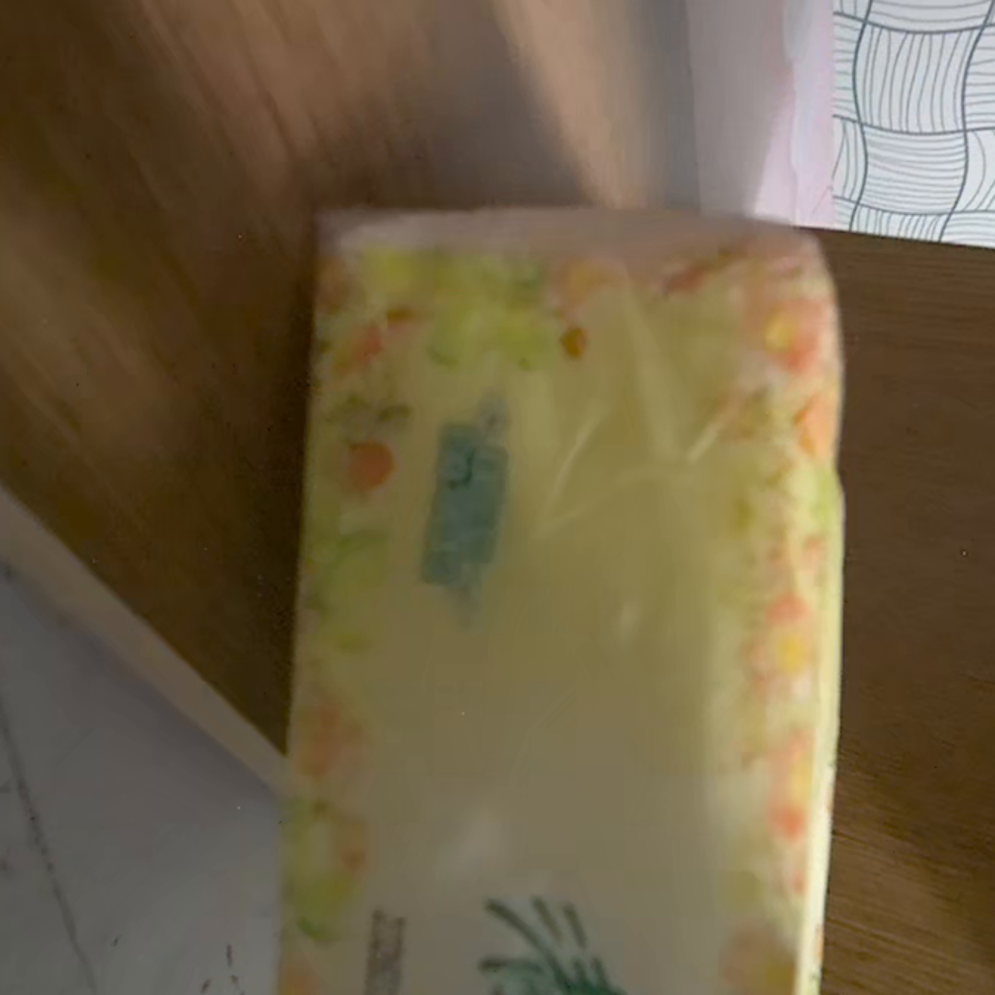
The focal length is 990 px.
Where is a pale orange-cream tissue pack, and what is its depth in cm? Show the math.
Location: (571, 516)
Endpoints: (284, 826), (824, 856)
Size in the image = sqrt((824 - 284)^2 + (856 - 826)^2) = 541 px
Actual size ≈ 4.2 cm
Distance from the camera = focal length * actual size / size in the image = 990 * 4.2 / 541 = 7.7 cm
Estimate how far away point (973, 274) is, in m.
0.323
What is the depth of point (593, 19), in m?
0.148
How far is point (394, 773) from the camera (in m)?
0.076
